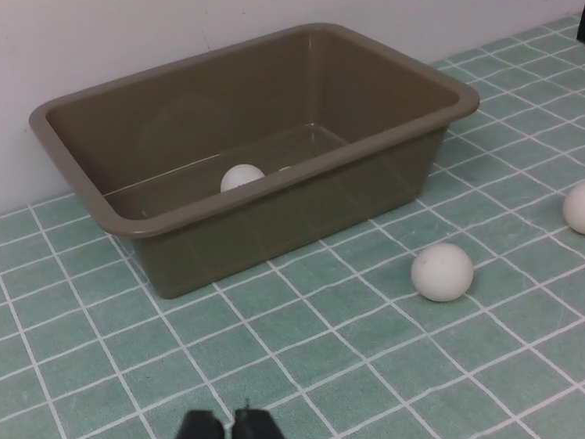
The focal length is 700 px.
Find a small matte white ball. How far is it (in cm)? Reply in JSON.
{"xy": [443, 270], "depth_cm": 47.6}
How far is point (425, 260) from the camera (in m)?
0.484
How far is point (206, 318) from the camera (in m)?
0.512
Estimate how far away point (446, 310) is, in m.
0.492
